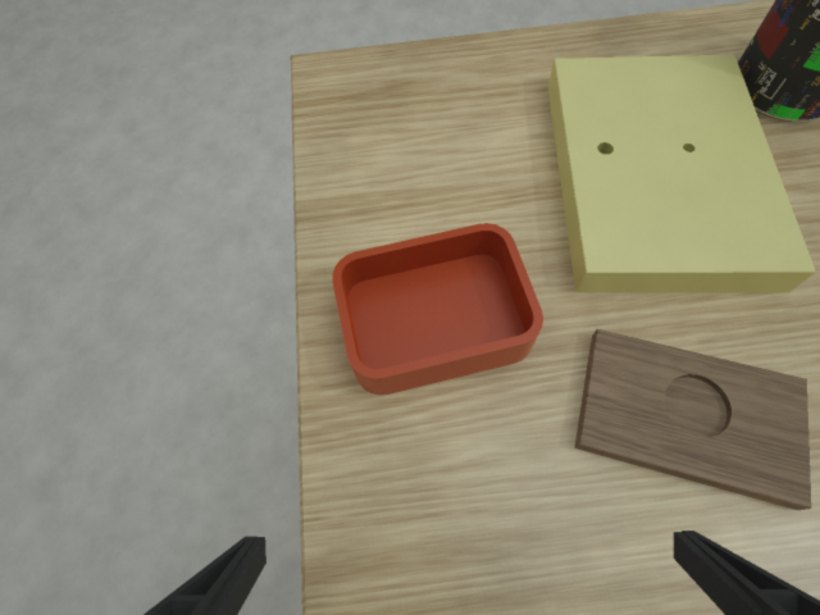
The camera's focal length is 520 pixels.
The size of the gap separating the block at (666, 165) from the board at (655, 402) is 2.6 centimetres.
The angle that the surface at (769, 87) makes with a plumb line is 0 deg.
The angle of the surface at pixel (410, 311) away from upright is 90 deg.
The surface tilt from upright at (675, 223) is 90 deg.
